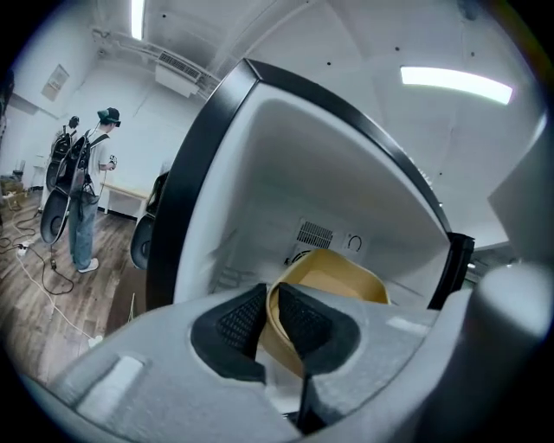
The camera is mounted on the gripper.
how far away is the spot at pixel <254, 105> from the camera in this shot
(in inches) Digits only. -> 2.4
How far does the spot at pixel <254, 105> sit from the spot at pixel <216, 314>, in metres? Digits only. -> 0.120
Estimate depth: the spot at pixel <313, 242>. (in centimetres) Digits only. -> 30.1
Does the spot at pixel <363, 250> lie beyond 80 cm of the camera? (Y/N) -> N
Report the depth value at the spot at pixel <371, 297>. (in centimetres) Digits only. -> 14.2
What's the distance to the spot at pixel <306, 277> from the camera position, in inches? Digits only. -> 6.6
